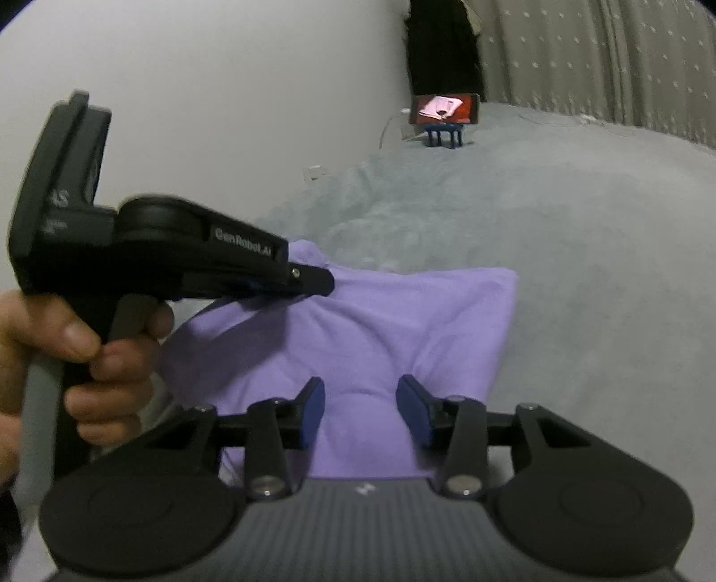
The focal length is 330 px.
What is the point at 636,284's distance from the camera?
18.9 cm

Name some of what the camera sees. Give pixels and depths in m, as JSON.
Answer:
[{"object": "phone", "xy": [445, 110], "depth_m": 0.617}]

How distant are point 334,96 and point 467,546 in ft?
5.24

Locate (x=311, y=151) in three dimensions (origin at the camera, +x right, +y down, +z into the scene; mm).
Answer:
(-226, -651, 1262)

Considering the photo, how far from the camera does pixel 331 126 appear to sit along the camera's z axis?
51.94 inches

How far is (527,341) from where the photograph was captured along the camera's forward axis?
17.5cm

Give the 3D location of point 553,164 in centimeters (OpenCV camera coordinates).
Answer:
(30.2, -23.1, 43.8)

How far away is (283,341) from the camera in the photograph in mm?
166

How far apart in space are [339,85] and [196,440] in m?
1.63

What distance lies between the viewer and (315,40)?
3.570ft

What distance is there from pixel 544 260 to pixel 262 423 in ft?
0.78

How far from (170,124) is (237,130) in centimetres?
25.8

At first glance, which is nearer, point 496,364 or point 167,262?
point 167,262

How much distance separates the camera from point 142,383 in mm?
132

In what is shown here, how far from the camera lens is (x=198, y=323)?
6.62 inches

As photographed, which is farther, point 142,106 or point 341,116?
point 341,116

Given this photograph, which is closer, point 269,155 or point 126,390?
point 126,390

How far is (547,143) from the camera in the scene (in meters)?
0.57
